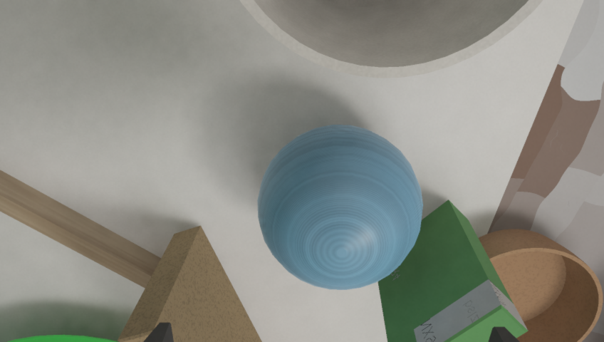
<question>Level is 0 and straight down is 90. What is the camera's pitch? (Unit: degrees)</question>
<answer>roughly 65 degrees</answer>
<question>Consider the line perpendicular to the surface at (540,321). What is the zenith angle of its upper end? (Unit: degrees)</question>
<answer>roughly 75 degrees</answer>
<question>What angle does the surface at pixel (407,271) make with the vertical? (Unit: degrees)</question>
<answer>roughly 0 degrees</answer>
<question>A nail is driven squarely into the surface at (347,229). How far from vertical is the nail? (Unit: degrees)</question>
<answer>roughly 13 degrees</answer>
